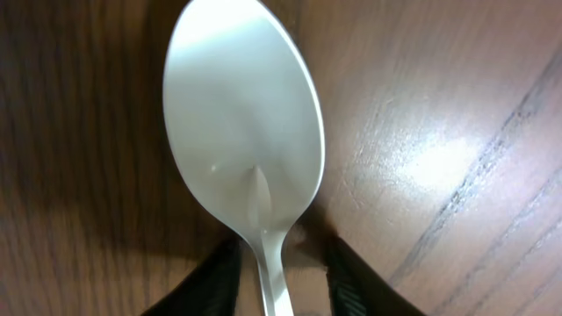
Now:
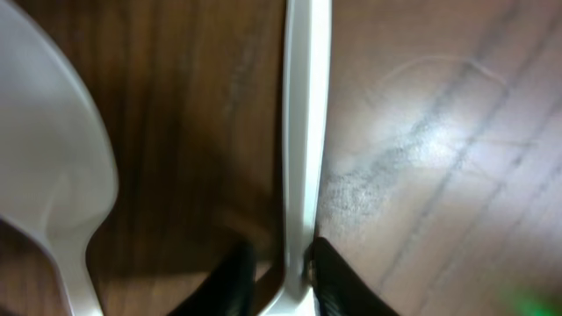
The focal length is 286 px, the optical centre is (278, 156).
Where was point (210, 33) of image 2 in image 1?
out of view
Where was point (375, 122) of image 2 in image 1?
out of view
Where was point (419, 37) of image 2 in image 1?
out of view
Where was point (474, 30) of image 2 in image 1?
out of view
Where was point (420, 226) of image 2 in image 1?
out of view
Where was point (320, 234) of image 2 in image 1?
on the gripper
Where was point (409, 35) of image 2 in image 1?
out of view
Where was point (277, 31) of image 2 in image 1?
out of view
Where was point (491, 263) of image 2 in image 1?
out of view
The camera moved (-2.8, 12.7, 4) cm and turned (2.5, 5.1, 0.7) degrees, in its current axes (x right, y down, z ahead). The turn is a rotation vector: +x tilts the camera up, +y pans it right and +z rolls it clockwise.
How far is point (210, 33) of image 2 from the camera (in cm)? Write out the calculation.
In image 1: out of view, so can't triangulate
Estimated depth: about 7.2 cm
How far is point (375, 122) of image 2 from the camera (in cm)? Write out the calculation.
In image 1: out of view, so can't triangulate
Estimated depth: about 8.4 cm
